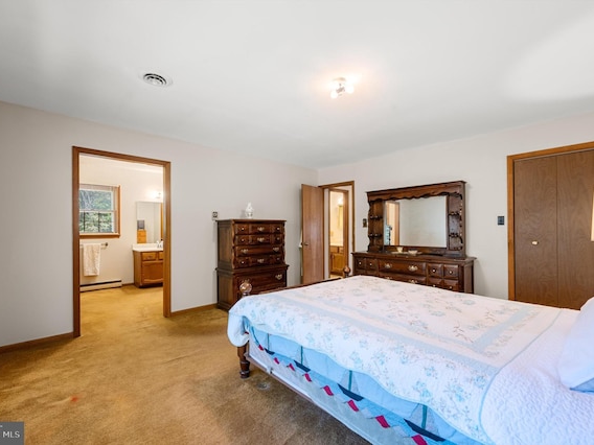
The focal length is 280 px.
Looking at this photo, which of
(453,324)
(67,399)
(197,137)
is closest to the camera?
(453,324)

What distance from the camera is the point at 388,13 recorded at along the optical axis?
5.32 ft

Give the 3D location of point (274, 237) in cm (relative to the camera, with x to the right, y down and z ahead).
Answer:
(-36, 24, 445)

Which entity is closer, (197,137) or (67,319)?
(67,319)

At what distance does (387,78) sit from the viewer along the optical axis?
2.32 metres

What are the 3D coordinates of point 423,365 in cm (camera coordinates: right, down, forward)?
(50, 56, 114)

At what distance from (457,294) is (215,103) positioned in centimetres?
270

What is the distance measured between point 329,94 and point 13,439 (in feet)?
10.5

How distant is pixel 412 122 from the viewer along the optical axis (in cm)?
330

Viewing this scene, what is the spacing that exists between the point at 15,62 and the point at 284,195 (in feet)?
12.4

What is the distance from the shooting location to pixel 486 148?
3730 millimetres

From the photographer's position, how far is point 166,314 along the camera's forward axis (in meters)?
3.71

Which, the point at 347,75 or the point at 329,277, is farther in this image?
the point at 329,277

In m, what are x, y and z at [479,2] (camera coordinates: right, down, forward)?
(0.97, -1.18, 1.56)

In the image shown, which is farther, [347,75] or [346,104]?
[346,104]

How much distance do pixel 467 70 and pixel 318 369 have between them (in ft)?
7.81

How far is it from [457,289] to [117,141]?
4.48m

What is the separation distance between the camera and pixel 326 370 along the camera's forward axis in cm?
153

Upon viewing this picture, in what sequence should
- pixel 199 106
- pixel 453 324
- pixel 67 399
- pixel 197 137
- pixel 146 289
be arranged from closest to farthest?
pixel 453 324 < pixel 67 399 < pixel 199 106 < pixel 197 137 < pixel 146 289

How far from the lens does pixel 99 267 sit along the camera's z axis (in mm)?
5359

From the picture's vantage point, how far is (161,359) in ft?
8.28

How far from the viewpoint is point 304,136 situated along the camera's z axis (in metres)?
3.76

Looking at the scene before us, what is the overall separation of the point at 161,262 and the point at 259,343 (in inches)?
174
